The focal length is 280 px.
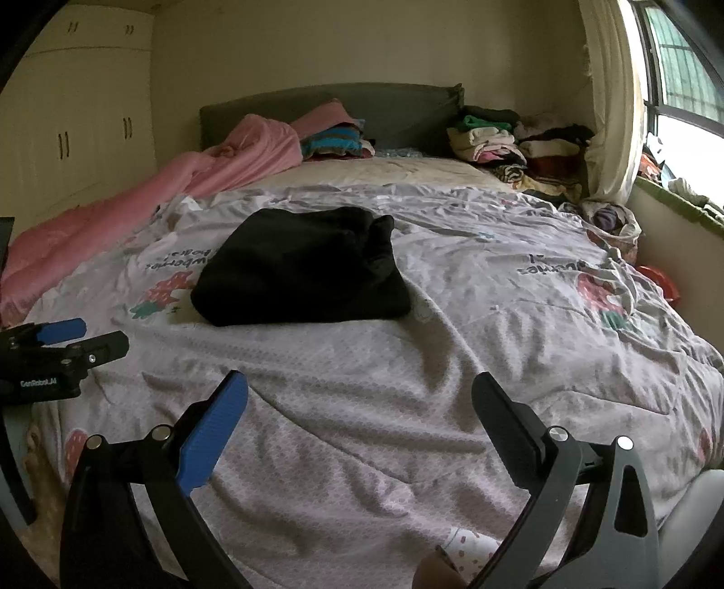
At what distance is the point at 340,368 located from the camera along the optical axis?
0.195m

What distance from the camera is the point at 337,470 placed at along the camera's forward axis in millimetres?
138

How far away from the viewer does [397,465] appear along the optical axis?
0.458ft

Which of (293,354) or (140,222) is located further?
(140,222)

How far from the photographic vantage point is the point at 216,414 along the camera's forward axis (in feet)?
0.252

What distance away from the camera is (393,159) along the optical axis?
153.9cm

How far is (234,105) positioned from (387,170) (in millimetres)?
1585

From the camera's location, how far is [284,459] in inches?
5.60

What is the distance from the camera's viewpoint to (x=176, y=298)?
29.3cm

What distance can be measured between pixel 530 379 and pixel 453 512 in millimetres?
106

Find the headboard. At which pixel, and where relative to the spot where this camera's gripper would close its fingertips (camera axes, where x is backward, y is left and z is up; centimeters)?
(398, 108), offset (-156.5, -28.2, 142.0)

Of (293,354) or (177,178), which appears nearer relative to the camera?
(293,354)

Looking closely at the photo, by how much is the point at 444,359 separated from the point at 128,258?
1.817ft

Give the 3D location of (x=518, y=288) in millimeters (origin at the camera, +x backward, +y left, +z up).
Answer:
(-282, -181, 10)

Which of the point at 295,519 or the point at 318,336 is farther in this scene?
the point at 318,336

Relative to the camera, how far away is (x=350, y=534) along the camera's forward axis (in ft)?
0.340

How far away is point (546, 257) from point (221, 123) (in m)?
2.394

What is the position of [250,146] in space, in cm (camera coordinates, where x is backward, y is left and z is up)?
(-112.9, 52.8, 73.1)
